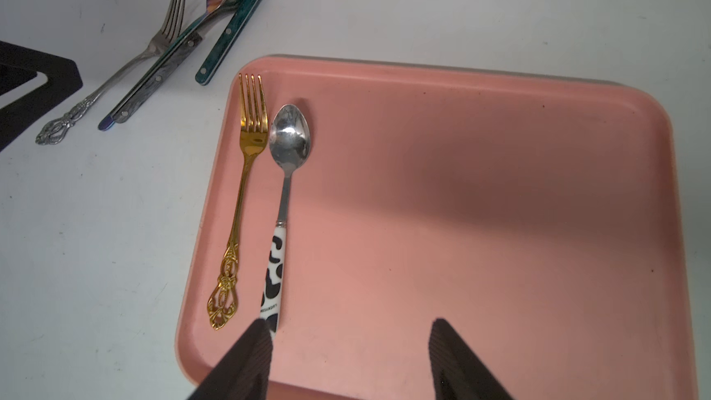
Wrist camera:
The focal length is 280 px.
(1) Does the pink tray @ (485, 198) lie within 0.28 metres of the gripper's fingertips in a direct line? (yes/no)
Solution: yes
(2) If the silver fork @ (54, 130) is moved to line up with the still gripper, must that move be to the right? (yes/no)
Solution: yes
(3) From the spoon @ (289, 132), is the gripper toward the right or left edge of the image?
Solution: right
